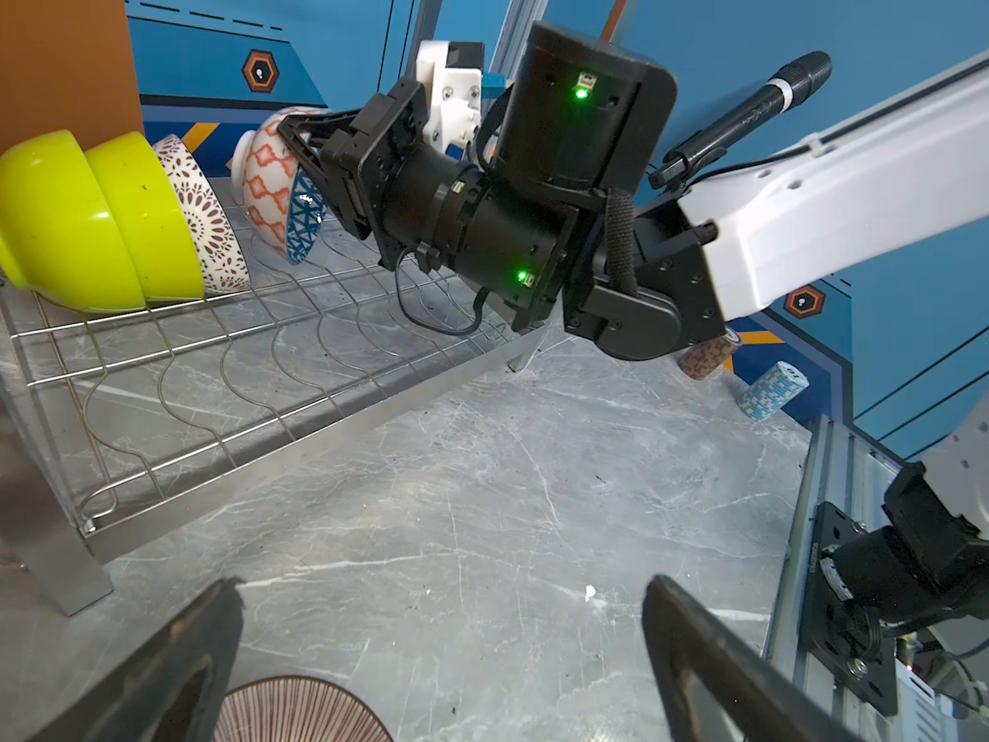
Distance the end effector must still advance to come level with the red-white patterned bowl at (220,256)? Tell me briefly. Approximately 235 mm.
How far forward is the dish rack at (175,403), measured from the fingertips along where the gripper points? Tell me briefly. 197 mm along the approach axis.
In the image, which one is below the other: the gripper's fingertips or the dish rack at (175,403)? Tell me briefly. The gripper's fingertips appear below the dish rack at (175,403) in the image.
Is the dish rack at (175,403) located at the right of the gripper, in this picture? No
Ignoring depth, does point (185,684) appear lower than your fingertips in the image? Yes.
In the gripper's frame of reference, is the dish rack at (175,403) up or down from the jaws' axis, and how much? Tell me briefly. Go 74 mm down.
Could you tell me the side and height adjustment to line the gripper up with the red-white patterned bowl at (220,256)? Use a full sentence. The offset is 160 mm to the left and 18 mm up.
